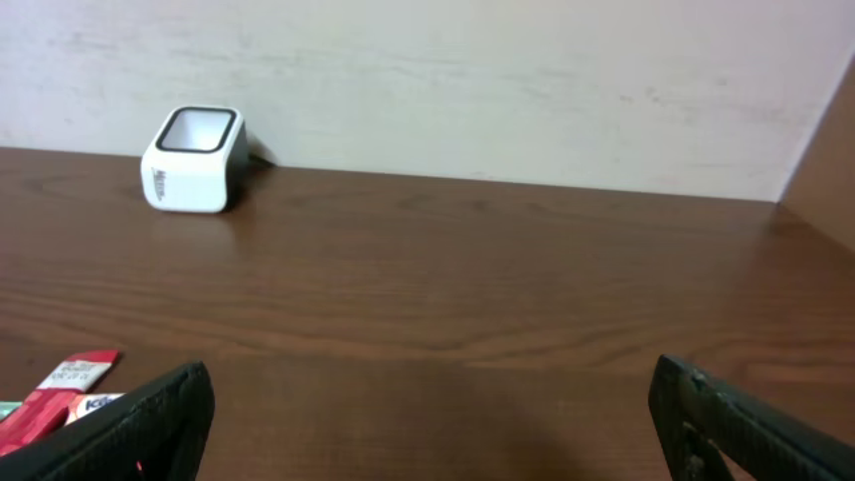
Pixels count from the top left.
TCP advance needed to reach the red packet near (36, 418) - 10.8 cm.
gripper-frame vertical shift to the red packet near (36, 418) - 12.5 cm down.
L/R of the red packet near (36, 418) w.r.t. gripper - Left.
